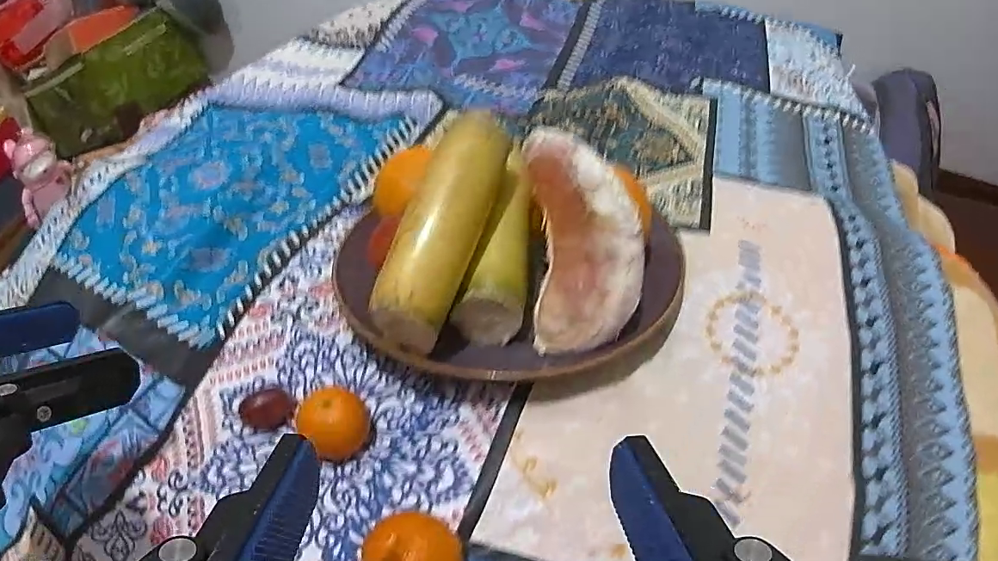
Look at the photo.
In the picture, would the orange seen at (412,555) be moved right or left to get to the peeled pink pomelo wedge?
[A] left [B] right
Answer:
B
In the wrist camera's frame, what's the left/right, up/down and forward/back translation from the orange seen at (412,555) to the plate seen at (455,356)?
[A] right 1.5 cm; up 6.6 cm; forward 6.4 cm [B] right 1.5 cm; down 6.6 cm; forward 6.4 cm
Answer:
A
Vertically in the frame, which direction is the peeled pink pomelo wedge from the orange seen at (412,555): down or up?
[A] down [B] up
Answer:
B
